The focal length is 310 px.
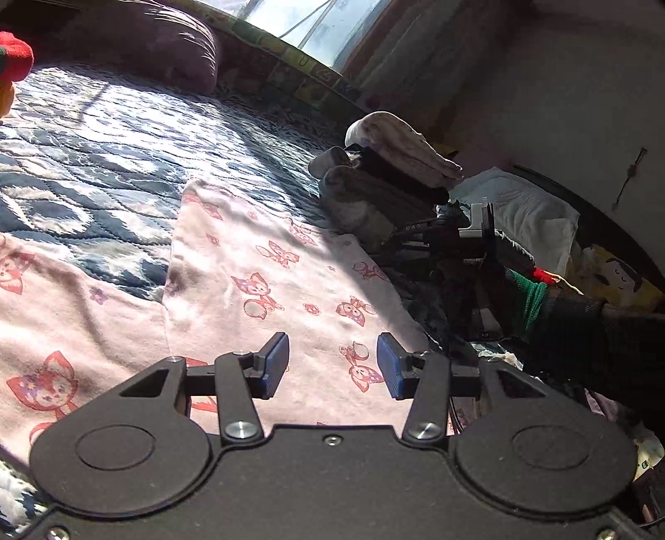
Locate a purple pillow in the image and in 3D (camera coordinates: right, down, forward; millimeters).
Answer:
(166, 46), at (-586, -776, 756)

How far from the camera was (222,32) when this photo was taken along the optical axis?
1176 mm

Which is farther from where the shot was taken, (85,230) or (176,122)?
(176,122)

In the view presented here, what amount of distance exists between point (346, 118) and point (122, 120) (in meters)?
1.553

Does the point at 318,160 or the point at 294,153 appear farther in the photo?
the point at 294,153

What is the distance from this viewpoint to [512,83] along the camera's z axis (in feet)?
4.939

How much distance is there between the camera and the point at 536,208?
0.927m

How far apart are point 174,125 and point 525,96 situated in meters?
1.911

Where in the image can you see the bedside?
[600,220]

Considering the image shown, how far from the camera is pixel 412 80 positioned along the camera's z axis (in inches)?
63.93

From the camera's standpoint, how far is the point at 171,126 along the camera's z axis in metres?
0.475

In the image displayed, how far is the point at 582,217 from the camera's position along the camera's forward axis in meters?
1.016

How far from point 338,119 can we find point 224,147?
4.498 ft

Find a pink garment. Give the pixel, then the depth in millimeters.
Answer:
(266,291), 244 millimeters

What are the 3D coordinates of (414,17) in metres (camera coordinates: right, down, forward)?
(0.488, -1.514, 1.370)

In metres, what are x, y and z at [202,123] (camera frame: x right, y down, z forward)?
(-0.308, -0.338, 0.624)

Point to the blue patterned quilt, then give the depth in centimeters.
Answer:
(103, 166), 24.2 centimeters

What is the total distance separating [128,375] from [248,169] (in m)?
0.426

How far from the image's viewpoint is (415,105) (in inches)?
69.43

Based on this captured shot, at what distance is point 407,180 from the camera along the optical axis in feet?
1.796

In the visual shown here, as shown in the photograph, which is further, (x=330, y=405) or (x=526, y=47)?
(x=526, y=47)
